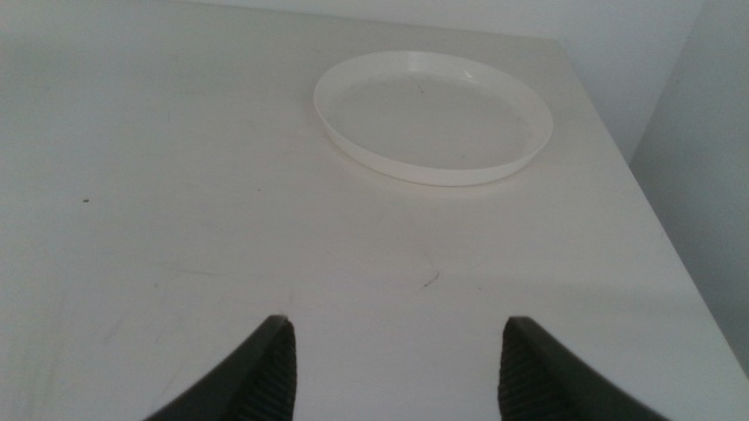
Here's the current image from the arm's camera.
> Looking at this frame, how far are the fingertips from the white bowl at (433, 112)? Use a full sentence.
From the end effector fingertips to the white bowl at (433, 112) it is 34.9 cm.
